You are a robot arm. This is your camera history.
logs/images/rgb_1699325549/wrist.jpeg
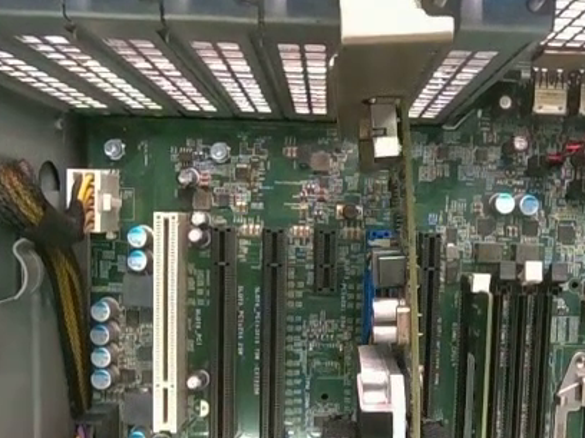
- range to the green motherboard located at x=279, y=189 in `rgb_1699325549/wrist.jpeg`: 9.1 in
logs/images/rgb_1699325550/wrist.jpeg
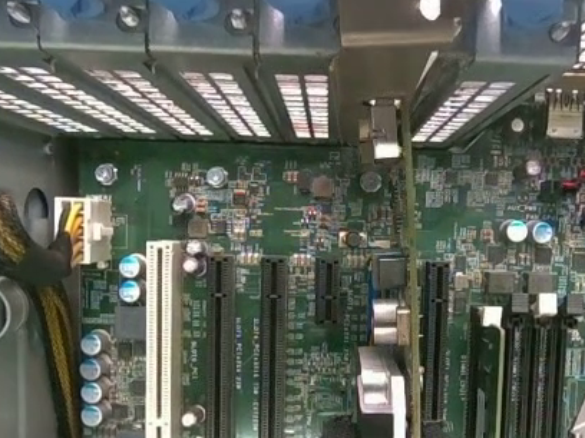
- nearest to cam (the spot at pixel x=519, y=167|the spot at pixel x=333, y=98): The spot at pixel x=333, y=98
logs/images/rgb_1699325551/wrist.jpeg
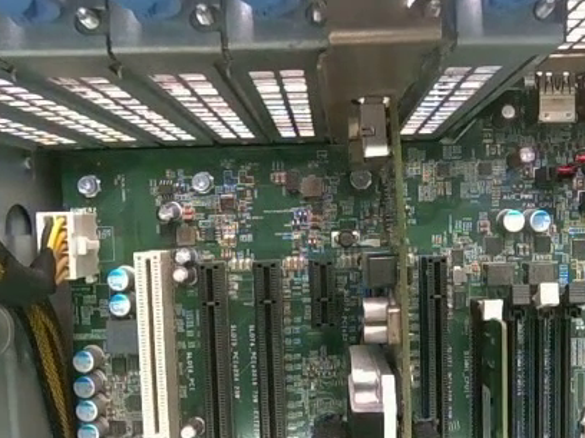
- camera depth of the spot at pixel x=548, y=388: 7.9 in
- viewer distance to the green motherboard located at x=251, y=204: 8.4 in
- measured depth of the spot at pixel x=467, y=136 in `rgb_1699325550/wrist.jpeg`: 7.6 in
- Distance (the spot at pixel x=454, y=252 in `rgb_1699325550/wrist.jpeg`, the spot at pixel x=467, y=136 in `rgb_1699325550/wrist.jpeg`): 1.8 in
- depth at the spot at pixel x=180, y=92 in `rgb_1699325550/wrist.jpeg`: 5.7 in
